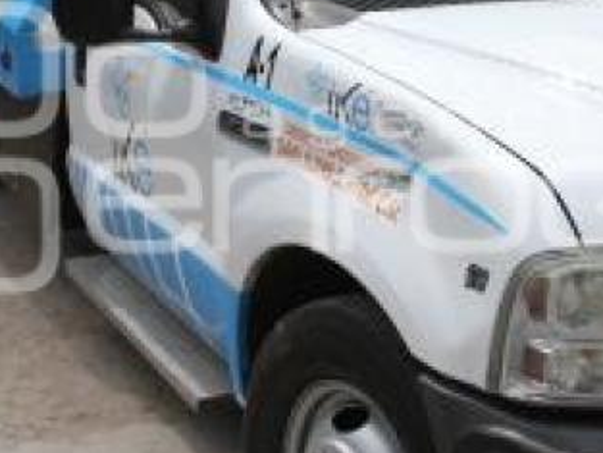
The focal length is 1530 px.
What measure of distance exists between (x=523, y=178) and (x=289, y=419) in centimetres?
101

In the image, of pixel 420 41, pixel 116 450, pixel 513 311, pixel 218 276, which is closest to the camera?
pixel 513 311

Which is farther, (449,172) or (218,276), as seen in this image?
(218,276)

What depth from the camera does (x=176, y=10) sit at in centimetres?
422

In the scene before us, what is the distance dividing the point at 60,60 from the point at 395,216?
269 centimetres

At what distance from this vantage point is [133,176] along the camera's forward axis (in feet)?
15.3

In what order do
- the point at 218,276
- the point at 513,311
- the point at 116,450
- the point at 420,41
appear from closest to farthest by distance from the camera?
the point at 513,311 < the point at 420,41 < the point at 218,276 < the point at 116,450

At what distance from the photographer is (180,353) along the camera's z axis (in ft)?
15.1

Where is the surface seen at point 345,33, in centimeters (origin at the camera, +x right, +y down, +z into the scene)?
(10, -44, 351)

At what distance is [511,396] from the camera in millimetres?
2698

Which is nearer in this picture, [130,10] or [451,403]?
[451,403]

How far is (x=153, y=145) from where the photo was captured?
14.7 feet

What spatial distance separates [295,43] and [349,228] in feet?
1.89

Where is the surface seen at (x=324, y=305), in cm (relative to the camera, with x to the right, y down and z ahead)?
(5, 17, 328)

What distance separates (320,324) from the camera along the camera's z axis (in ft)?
10.7

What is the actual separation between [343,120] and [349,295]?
1.24ft

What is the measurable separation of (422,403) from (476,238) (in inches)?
13.8

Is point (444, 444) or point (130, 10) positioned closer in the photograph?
point (444, 444)

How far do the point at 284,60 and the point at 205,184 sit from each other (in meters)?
0.62

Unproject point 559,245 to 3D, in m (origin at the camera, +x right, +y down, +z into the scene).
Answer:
(0.44, 0.03, 2.64)

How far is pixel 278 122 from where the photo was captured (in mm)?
3574

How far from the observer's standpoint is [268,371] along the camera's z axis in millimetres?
3489

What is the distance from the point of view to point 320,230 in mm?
3300
